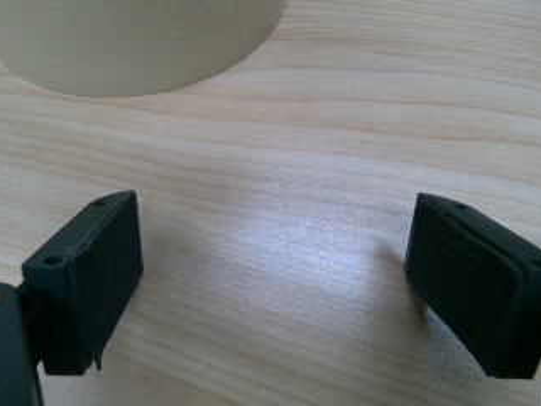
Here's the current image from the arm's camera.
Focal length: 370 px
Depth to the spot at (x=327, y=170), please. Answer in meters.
approx. 0.119 meters
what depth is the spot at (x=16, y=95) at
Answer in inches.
approx. 4.9 inches
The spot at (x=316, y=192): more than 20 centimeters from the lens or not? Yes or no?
no
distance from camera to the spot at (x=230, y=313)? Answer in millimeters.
approx. 96 millimeters
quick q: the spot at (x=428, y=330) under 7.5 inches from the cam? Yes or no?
yes
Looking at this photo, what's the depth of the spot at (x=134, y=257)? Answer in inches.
approx. 3.4 inches
